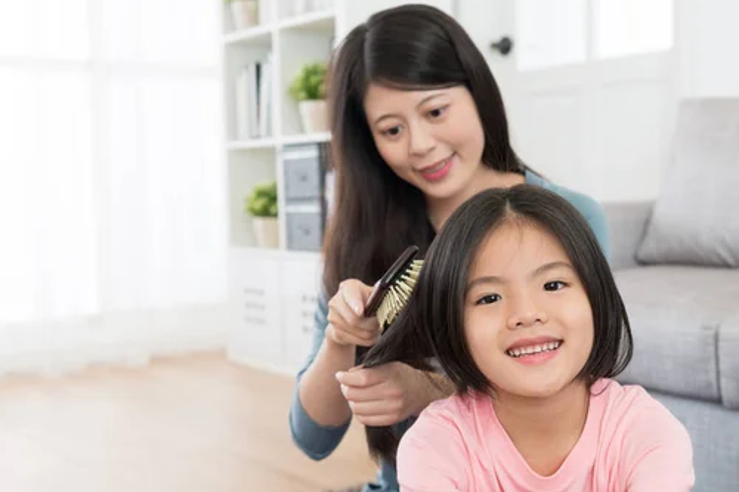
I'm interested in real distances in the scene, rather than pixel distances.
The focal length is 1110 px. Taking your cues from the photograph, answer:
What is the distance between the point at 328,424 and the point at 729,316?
0.83m

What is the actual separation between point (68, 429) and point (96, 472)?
52cm

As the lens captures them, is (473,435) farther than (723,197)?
No

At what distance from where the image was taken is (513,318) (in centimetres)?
105

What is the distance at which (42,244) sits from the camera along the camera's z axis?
4.20 m

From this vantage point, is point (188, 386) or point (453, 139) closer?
point (453, 139)

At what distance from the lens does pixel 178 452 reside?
2.88 m

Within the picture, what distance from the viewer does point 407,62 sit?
1469mm

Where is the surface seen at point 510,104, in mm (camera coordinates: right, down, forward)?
(495, -498, 3916)

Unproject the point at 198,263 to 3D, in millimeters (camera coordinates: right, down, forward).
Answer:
(-701, 73, 4566)

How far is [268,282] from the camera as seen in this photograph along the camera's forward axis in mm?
4100

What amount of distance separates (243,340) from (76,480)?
1.68 m

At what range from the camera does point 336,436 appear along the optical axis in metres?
1.54

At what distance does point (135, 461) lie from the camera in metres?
2.80

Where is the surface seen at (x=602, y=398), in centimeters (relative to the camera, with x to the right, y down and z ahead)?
(24, 16, 115)

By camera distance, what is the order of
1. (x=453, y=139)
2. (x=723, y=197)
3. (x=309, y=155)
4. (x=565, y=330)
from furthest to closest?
(x=309, y=155), (x=723, y=197), (x=453, y=139), (x=565, y=330)

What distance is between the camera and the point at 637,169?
3.44 metres

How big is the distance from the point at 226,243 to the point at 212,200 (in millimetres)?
288

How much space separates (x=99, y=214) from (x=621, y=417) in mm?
3487

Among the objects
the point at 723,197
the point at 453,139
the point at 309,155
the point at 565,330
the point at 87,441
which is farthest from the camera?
the point at 309,155

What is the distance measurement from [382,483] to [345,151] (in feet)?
1.53

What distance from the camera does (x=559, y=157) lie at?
372 cm

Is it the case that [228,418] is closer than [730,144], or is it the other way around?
[730,144]
